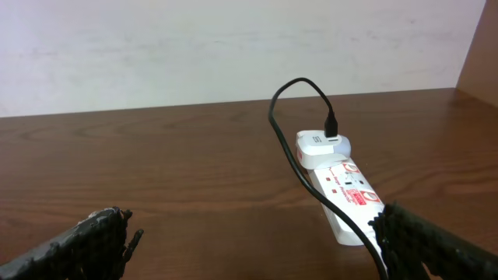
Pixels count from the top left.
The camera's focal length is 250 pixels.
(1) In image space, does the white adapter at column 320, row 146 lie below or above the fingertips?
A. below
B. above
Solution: B
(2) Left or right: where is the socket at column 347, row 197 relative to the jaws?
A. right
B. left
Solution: A
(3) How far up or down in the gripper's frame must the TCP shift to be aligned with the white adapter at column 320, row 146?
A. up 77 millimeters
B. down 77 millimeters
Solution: B
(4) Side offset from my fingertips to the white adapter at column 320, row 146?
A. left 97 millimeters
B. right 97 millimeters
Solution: B
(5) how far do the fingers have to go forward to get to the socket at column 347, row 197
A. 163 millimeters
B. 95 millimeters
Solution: A
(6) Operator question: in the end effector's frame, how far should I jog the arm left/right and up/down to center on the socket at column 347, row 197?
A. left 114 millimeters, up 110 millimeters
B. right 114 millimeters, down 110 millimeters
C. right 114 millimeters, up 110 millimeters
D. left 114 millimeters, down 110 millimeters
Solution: B
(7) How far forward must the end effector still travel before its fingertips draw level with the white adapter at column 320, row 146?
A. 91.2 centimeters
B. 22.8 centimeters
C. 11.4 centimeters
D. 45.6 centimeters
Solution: B
